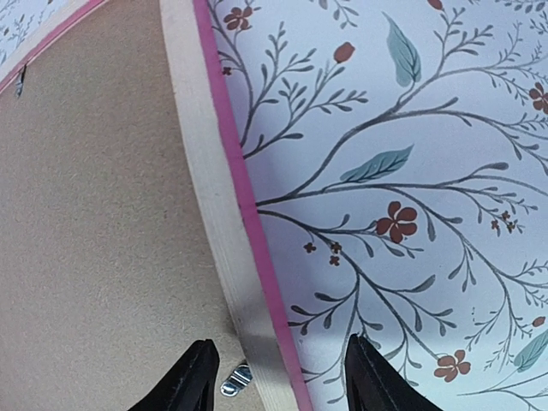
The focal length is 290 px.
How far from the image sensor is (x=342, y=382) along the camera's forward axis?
4.42 inches

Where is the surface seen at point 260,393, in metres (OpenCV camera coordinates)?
(-0.007, 0.085, 0.112)

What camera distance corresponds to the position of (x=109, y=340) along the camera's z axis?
0.128 meters

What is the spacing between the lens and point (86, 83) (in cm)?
12.0

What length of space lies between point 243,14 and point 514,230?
0.482 ft

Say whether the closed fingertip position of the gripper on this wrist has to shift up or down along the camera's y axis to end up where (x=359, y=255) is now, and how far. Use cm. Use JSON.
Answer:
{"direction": "up", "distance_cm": 3.3}

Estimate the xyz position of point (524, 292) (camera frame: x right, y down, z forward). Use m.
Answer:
(0.111, 0.040, 0.093)

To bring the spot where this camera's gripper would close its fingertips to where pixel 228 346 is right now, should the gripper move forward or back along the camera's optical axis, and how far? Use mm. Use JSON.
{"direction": "forward", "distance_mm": 22}

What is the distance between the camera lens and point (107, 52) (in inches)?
4.57

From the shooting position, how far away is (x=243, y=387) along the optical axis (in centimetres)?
11.4

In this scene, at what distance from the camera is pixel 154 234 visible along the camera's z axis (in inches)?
4.61

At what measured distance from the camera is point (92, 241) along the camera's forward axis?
0.409 feet

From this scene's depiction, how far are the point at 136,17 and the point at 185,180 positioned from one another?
3.46 inches

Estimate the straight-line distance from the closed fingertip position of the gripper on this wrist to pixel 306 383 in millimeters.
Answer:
39

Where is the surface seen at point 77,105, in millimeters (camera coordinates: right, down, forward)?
(-102, -51, 121)

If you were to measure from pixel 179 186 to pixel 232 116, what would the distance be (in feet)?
0.114

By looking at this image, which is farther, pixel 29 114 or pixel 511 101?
pixel 29 114

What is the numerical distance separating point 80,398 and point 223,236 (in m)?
0.175

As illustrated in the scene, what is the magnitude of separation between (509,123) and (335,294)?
0.102 meters

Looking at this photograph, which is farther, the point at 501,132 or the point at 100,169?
the point at 100,169

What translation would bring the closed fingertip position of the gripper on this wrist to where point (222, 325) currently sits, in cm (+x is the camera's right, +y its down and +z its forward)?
(-2.4, -0.1, 2.2)

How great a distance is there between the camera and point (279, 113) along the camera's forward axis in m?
0.108

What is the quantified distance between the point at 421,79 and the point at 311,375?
133 mm

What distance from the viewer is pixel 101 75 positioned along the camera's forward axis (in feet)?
0.385

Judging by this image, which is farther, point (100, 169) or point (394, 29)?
point (100, 169)
